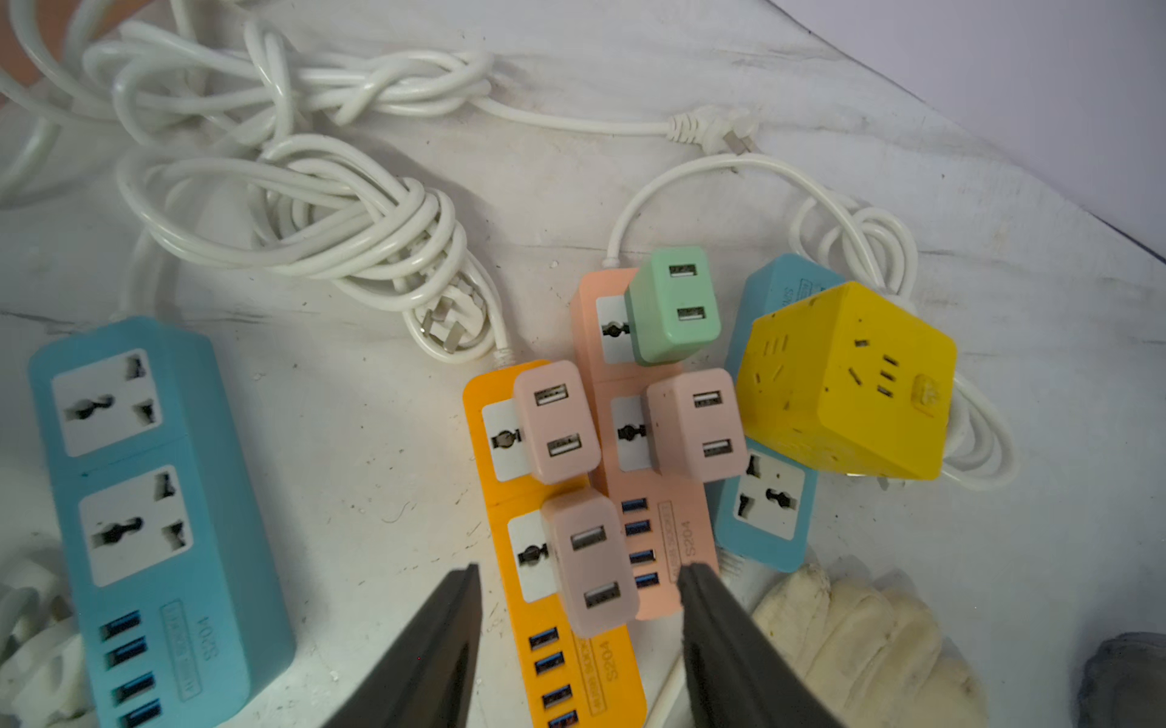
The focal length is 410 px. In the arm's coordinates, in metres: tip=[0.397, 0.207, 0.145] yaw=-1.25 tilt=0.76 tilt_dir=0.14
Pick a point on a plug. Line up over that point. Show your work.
Plug: at (580, 519)
Going straight down, the gripper lands at: (554, 552)
Error right in the image ≈ 0.009 m
Error up in the image ≈ 0.011 m
Image right, in the arm's axes = (cos(yaw), sin(yaw)) = (cos(-1.25), sin(-1.25)) = (0.315, -0.949)
Image up, in the arm's axes = (-sin(yaw), cos(yaw)) = (0.949, 0.315)
Move = error right · image right + error up · image up = 0.009 · (0.315, -0.949) + 0.011 · (0.949, 0.315) = (0.013, -0.005) m
Goal = tip + move = (0.397, 0.207) + (0.013, -0.005) = (0.410, 0.202) m
Length of the move = √(0.013² + (-0.005)²) = 0.014 m
Already lined up (within 0.02 m)? 0.014 < 0.02, so yes
